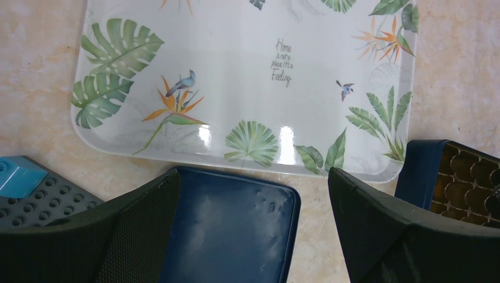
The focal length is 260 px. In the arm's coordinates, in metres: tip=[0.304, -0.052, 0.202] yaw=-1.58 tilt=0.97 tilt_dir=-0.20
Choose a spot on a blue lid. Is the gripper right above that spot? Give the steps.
Blue lid: at (21, 174)
Where the gripper would land: (216, 166)
Gap right in the image ~ -0.192 m
Gap up in the image ~ -0.006 m
Image right, in the arm's axes = (cos(yaw), sin(yaw)) = (cos(-1.58), sin(-1.58)) = (-0.009, -1.000)
Image up, in the arm's axes = (-sin(yaw), cos(yaw)) = (1.000, -0.009)
Move = gap right * image right + gap up * image up = -0.192 * (-0.009, -1.000) + (-0.006) * (1.000, -0.009) = (-0.004, 0.192) m
Target = tip + move = (0.304, -0.052) + (-0.004, 0.192) = (0.300, 0.140) m
Distance to move = sqrt((-0.004)**2 + 0.192**2) = 0.192 m
Lined up (within 0.02 m)? 0.192 >= 0.02, so no
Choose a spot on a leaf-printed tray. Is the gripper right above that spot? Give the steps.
Leaf-printed tray: at (257, 85)
Where the gripper would land: (216, 166)
Gap right in the image ~ 0.052 m
Gap up in the image ~ 0.106 m
Image right, in the arm's axes = (cos(yaw), sin(yaw)) = (cos(-1.58), sin(-1.58)) = (-0.009, -1.000)
Image up, in the arm's axes = (-sin(yaw), cos(yaw)) = (1.000, -0.009)
Move = gap right * image right + gap up * image up = 0.052 * (-0.009, -1.000) + 0.106 * (1.000, -0.009) = (0.106, -0.053) m
Target = tip + move = (0.304, -0.052) + (0.106, -0.053) = (0.410, -0.105) m
Distance to move = sqrt(0.106**2 + (-0.053)**2) = 0.119 m
Lined up (within 0.02 m)? 0.119 >= 0.02, so no
